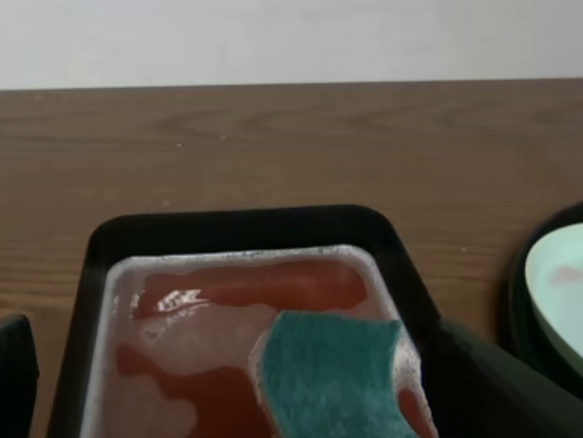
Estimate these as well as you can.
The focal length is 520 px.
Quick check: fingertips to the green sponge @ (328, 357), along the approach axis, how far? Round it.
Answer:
It's 11 centimeters.
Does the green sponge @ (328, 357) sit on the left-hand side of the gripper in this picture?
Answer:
No.
